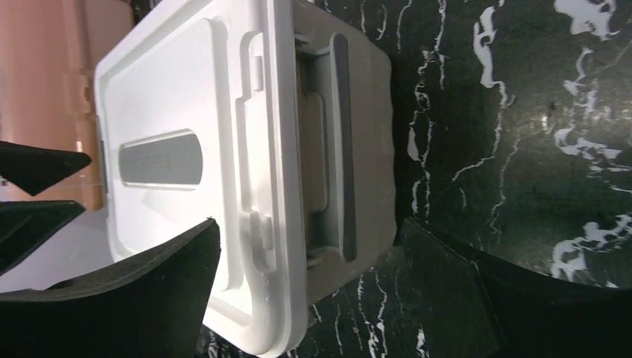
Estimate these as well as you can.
<question>Is the lid at (196, 77) to your left, gripper-wise? True or false?</question>
<answer>True.</answer>
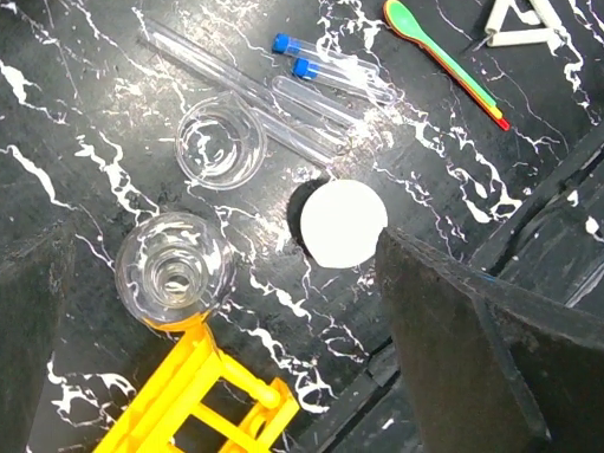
<question>Is the blue cap at (300, 69) to your left, gripper-wise? True or false?</question>
<answer>False.</answer>
